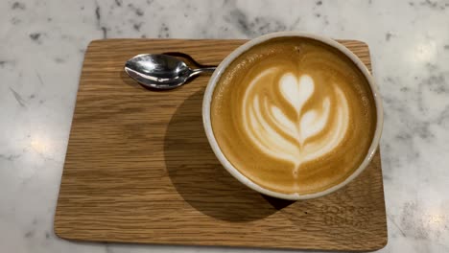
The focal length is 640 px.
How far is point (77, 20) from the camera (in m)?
0.454
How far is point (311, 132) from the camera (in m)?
0.359
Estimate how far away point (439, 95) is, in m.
0.416
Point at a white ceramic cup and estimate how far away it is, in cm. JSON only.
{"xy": [243, 177], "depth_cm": 34.7}
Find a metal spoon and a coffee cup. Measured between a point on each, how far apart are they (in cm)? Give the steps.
Metal spoon: at (161, 71), depth ~ 40.5 cm
Coffee cup: at (293, 114), depth ~ 36.3 cm
Gap across the image ~ 8.3 cm
Depth gap = 40.5 - 36.3 = 4.2 cm
Total distance = sqrt(gap across the image**2 + depth gap**2) = sqrt(8.3**2 + 4.2**2) = 9.3 cm
